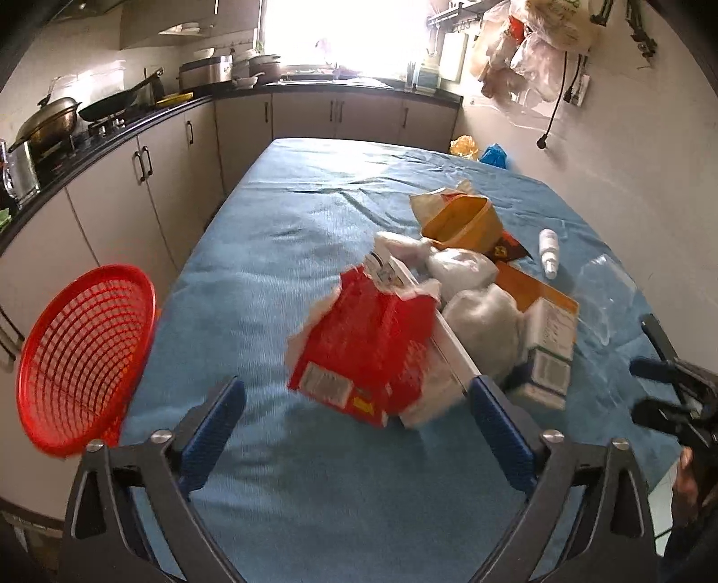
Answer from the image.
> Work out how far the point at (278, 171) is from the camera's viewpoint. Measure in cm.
Approximately 37.9 centimetres
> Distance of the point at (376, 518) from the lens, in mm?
Approximately 112 millimetres
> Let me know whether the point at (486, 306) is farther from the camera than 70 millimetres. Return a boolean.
True
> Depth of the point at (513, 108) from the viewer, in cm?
Approximately 78.9 centimetres
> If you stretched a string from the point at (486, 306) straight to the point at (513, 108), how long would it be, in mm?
Approximately 1146 millimetres
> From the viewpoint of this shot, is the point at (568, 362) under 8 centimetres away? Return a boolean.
False
